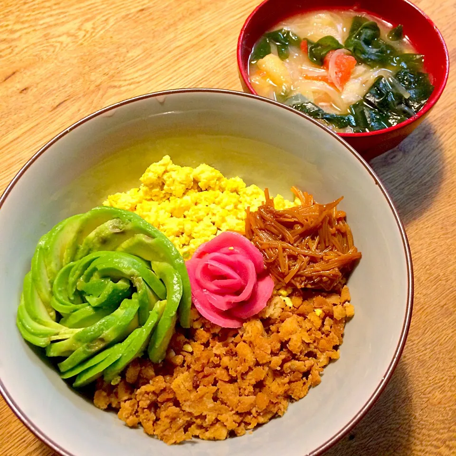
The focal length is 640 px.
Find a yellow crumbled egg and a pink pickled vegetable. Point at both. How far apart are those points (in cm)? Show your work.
Yellow crumbled egg: pixel (191, 202), depth ≈ 30.2 cm
Pink pickled vegetable: pixel (228, 280), depth ≈ 27.4 cm
Offset in the image plane ≈ 3.8 cm
Depth offset = 30.2 − 27.4 = 2.8 cm
Straight-line distance = √(offset in the image plane² + depth offset²) = √(3.8² + 2.8²) = 4.7 cm
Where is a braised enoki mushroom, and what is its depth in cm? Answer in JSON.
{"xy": [303, 242], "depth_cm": 29.1}
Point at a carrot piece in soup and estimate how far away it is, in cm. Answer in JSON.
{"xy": [339, 67], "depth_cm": 33.8}
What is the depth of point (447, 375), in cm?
29.5
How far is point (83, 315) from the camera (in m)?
0.256
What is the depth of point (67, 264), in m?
0.268
